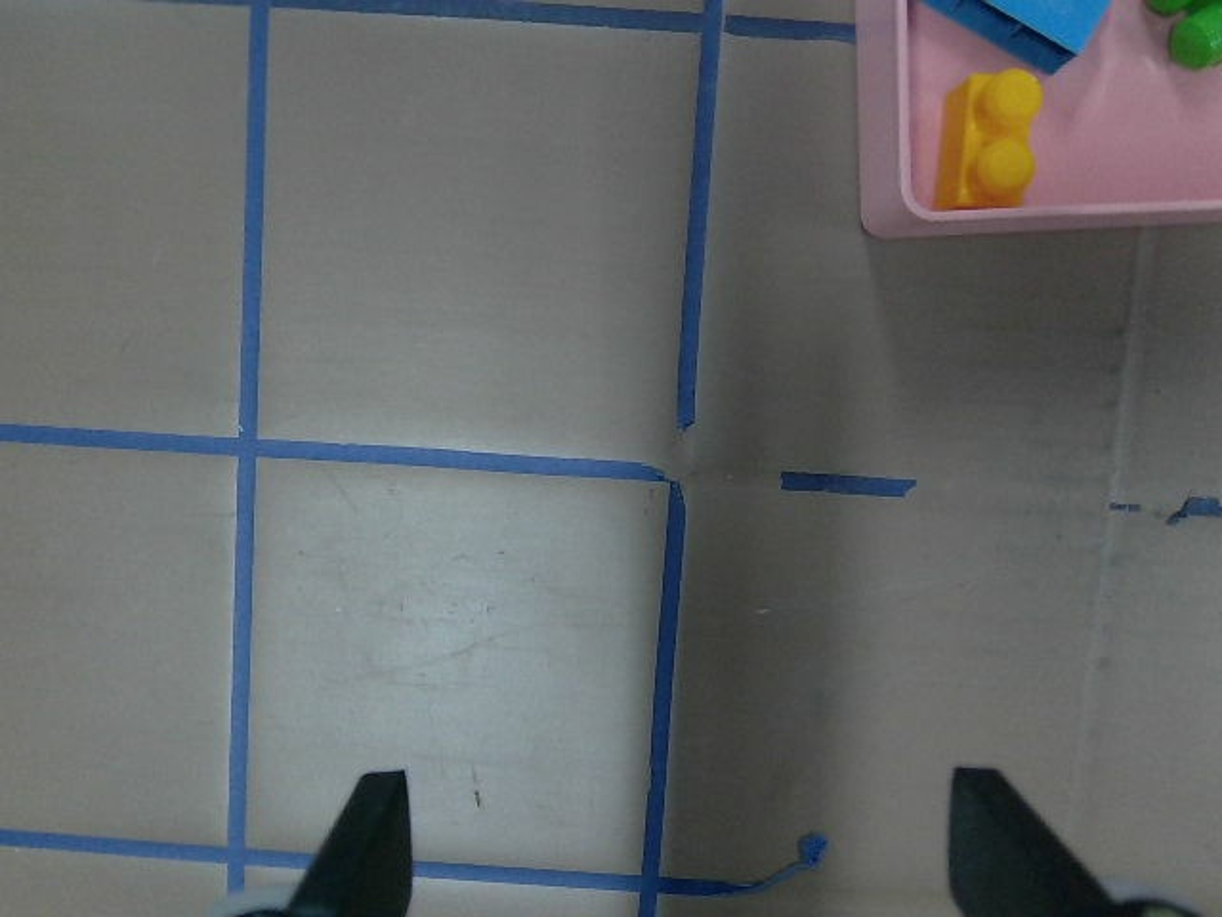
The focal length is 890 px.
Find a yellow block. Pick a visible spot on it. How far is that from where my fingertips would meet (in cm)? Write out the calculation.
Where the fingertips would meet: pixel (684, 779), depth ~ 16.0 cm
Yellow block: pixel (986, 170), depth ~ 41.8 cm
Forward = object depth - fingertip depth = 41.8 - 16.0 = 25.8 cm
Right of the fingertips ~ 16.2 cm
Down from the fingertips ~ -19.5 cm
Straight-line distance = sqrt(forward**2 + right**2 + down**2) = sqrt(25.8**2 + 16.2**2 + (-19.5)**2) = 36.2 cm
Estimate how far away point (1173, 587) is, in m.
0.493
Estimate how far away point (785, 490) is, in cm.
49.2
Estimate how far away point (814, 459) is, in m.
0.490
